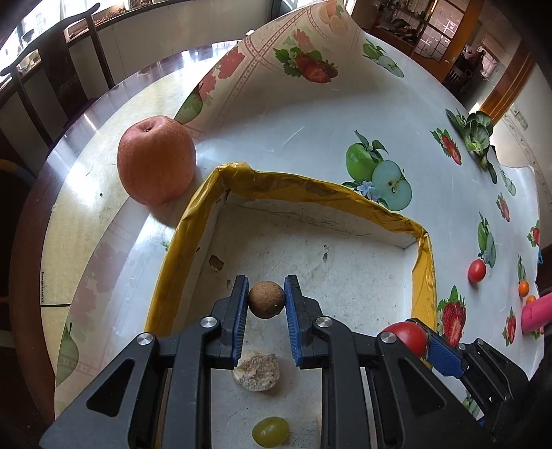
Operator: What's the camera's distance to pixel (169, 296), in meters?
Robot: About 0.103 m.
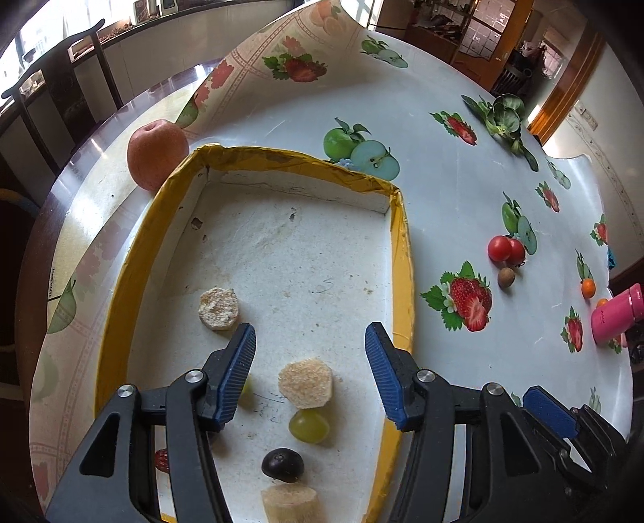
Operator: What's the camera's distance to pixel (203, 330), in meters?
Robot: About 0.166 m.
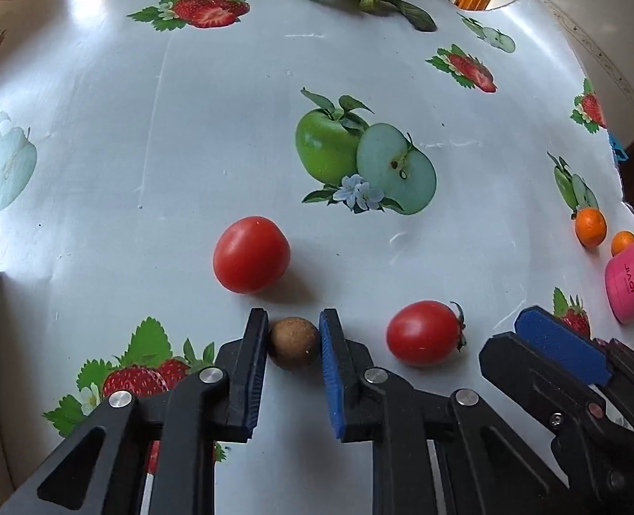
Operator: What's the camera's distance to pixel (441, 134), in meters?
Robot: About 0.191 m.
